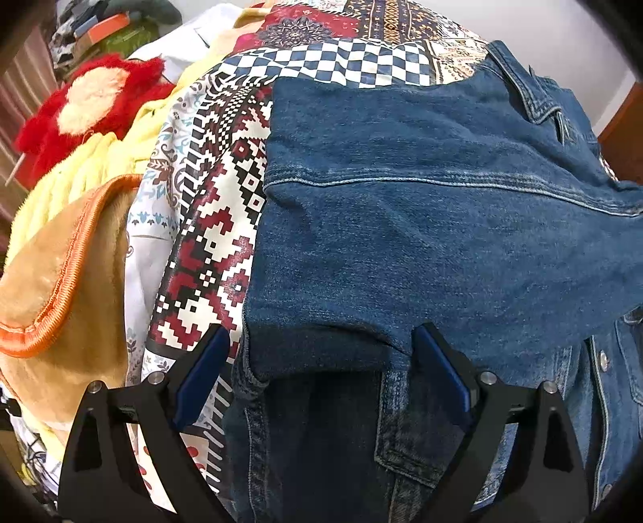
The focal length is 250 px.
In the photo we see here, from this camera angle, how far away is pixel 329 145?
136mm

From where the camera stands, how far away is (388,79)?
18.3 cm

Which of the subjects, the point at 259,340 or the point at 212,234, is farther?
the point at 212,234

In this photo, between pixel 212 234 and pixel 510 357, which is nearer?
pixel 510 357

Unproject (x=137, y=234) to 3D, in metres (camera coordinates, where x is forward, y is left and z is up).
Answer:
(0.111, 0.105, 0.014)

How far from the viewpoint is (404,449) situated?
0.081 metres

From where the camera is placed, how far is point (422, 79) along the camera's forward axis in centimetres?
18.0

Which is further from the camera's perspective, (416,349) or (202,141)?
(202,141)

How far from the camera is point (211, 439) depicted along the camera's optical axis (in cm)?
10.4

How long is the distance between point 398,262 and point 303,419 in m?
0.086

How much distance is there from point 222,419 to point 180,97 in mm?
226

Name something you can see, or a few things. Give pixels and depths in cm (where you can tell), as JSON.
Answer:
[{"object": "blue denim jacket", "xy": [422, 225], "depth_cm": 11.2}, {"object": "yellow garment", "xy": [80, 169]}, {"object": "patterned bedspread", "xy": [217, 225], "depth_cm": 13.7}]

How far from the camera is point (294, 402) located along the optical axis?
0.331 ft

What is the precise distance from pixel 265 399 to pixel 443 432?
87 mm

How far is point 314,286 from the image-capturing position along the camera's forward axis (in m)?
0.111

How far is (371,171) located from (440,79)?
17.1cm

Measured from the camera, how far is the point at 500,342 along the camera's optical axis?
9.6 centimetres

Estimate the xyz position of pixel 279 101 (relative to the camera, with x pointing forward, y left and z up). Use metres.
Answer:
(0.149, 0.031, 0.113)
